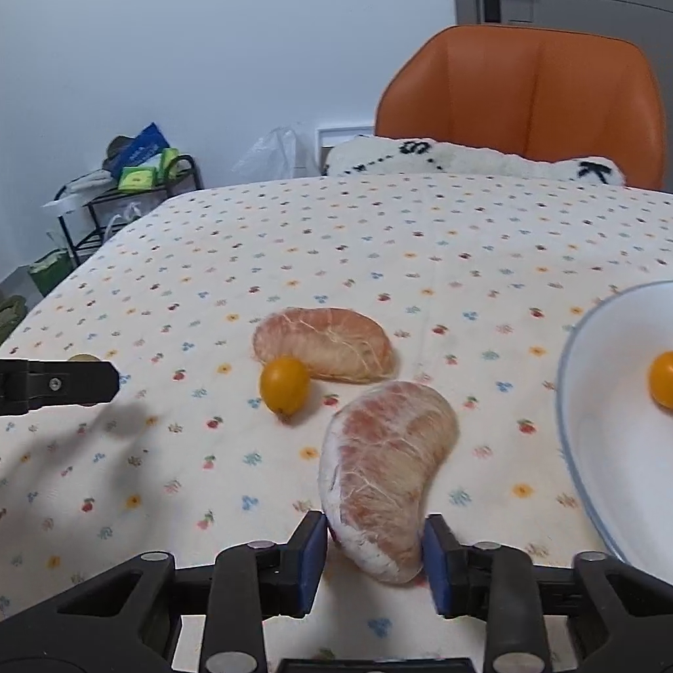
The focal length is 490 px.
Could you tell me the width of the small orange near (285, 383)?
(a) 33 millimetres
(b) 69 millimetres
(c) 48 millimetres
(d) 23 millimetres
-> d
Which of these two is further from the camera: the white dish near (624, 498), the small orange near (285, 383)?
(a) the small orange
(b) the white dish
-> a
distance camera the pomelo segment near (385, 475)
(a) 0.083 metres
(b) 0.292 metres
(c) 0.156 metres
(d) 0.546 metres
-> c
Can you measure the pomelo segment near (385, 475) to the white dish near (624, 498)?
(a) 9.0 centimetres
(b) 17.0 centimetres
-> a
